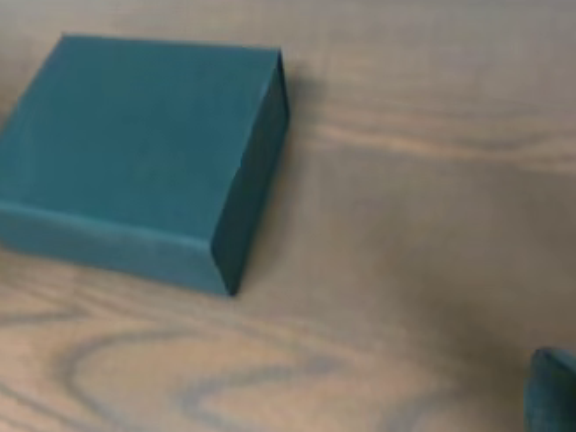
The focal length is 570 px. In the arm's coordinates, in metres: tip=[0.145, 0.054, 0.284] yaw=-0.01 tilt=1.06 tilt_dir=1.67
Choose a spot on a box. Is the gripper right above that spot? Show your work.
Box: at (120, 181)
Where the gripper would land: below the picture
Offset right in the picture: about -0.122 m
Offset up in the picture: about 0.203 m
Picture right, in the arm's axes = (cos(yaw), sin(yaw)) = (cos(-0.01), sin(-0.01)) = (1.000, -0.010)
Picture up, in the arm's axes = (-sin(yaw), cos(yaw)) = (0.010, 1.000)
Move = offset right * picture right + offset up * picture up = -0.122 * (1.000, -0.010) + 0.203 * (0.010, 1.000) = (-0.120, 0.204) m
New position = tip + move = (0.145, 0.054) + (-0.120, 0.204) = (0.025, 0.258) m
Distance to move = sqrt((-0.120)^2 + 0.204^2) = 0.237 m
Lined up (within 0.02 m)? 0.237 >= 0.02, so no
